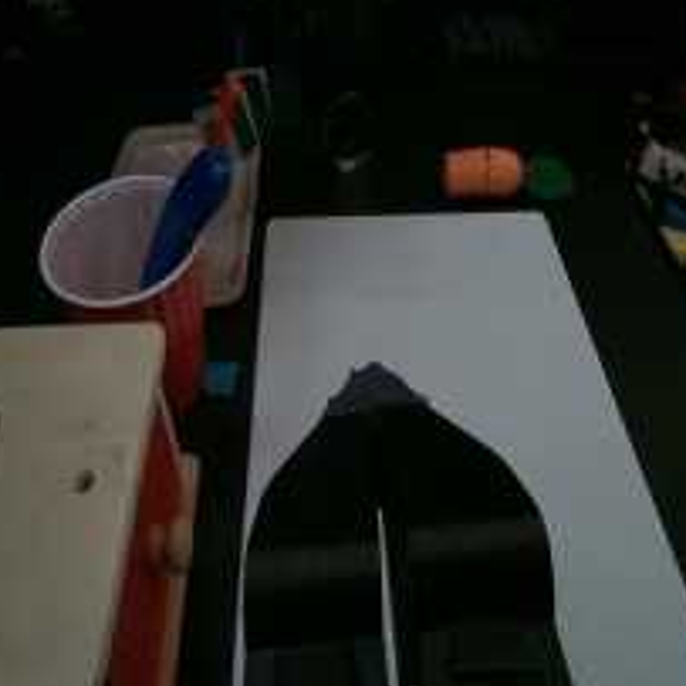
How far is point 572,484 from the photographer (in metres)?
0.35

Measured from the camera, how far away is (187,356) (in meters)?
0.35

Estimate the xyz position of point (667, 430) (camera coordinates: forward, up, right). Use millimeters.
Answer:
(372, -48, 236)

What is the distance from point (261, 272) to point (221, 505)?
0.551ft

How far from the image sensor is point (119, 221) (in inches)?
13.97

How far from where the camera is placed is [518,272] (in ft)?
1.49

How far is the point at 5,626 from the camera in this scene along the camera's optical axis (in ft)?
0.64

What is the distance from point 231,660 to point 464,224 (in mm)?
340

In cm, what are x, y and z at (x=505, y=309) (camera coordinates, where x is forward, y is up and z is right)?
(43.2, 2.1, 13.6)

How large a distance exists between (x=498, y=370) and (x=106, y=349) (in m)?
0.28

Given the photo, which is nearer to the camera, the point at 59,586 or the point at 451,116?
the point at 59,586

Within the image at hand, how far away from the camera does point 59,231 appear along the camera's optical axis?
1.051 ft

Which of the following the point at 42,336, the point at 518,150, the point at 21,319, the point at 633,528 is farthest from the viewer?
the point at 518,150

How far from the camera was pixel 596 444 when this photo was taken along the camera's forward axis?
14.39 inches

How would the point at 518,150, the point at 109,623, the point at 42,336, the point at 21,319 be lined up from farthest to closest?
the point at 518,150 > the point at 21,319 > the point at 42,336 > the point at 109,623

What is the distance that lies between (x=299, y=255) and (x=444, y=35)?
0.42 meters

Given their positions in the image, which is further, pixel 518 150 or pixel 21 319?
pixel 518 150

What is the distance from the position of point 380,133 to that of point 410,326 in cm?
22.3

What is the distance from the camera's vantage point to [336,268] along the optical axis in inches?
17.99

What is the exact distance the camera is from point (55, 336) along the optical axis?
269mm

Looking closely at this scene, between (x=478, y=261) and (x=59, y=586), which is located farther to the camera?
(x=478, y=261)

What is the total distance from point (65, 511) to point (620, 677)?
291mm

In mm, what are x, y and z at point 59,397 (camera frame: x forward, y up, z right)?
(250, -19, -135)
